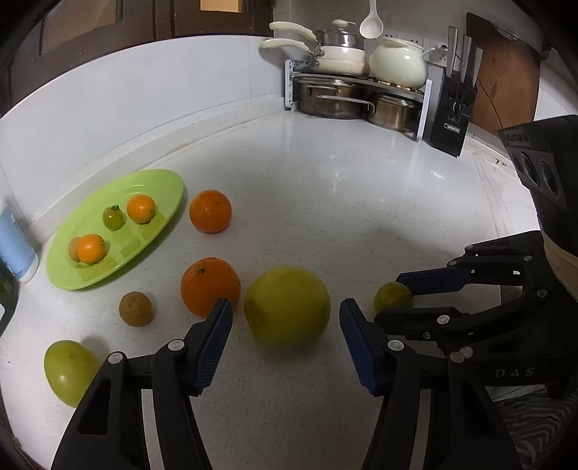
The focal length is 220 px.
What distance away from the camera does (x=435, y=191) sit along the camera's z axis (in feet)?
0.897

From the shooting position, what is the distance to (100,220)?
0.740 ft

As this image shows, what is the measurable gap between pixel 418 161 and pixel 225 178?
13.77 inches

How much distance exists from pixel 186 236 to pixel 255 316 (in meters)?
0.136

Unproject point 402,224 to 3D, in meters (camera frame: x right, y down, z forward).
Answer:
(0.126, -0.023, 0.217)

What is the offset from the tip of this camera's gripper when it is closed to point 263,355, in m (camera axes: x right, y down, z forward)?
(-0.014, 0.035, -0.002)

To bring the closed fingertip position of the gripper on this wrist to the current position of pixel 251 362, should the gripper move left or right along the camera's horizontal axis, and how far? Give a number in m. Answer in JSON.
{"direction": "left", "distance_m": 0.022}

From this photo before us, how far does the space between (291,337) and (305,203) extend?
0.537ft

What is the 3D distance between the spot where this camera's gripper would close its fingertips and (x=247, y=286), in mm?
46

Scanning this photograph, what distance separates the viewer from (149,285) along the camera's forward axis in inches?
6.46

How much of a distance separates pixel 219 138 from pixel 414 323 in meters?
0.467

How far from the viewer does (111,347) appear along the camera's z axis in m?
0.120

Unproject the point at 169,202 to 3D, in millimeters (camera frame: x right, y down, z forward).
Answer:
(-132, -49, 223)

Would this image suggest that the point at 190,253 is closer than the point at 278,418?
No

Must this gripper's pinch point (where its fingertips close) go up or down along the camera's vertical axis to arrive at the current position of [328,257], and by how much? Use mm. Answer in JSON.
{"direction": "up", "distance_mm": 25}

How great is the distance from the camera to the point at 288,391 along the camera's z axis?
11.2cm

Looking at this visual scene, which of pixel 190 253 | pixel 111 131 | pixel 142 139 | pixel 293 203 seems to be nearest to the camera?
pixel 190 253

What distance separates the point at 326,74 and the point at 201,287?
2.005ft

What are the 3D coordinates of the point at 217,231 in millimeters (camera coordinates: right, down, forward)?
(-67, -13, 210)

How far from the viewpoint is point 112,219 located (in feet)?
0.649

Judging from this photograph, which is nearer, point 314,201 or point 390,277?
point 390,277

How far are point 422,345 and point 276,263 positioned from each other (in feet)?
0.435

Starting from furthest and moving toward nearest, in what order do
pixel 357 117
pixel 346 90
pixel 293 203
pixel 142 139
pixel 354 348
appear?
pixel 357 117
pixel 346 90
pixel 142 139
pixel 293 203
pixel 354 348

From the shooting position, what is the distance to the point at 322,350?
13.1 cm

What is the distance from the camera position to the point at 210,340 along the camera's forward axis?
81 millimetres

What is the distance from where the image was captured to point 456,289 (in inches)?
4.70
